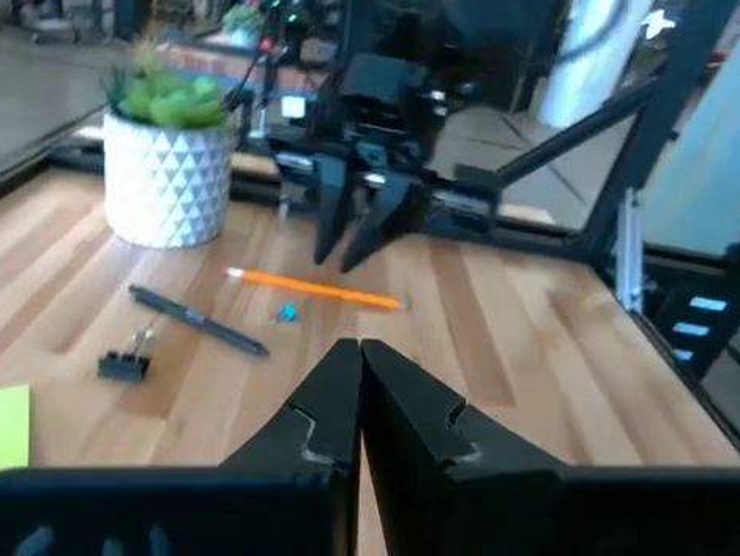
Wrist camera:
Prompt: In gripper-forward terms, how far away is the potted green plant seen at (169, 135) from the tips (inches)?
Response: 15.7

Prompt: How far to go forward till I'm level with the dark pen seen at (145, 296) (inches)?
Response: 12.8

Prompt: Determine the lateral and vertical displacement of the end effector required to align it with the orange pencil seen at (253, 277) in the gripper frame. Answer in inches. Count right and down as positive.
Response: [-3.2, 4.9]

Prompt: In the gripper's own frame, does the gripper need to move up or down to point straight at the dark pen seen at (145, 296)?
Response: down

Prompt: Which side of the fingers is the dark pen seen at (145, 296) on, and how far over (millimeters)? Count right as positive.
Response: -168

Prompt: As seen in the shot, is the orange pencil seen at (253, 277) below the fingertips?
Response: no

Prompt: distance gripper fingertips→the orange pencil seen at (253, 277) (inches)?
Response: 16.5

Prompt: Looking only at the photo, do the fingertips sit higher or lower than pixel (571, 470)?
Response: higher

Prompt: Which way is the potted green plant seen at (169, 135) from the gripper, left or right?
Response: left

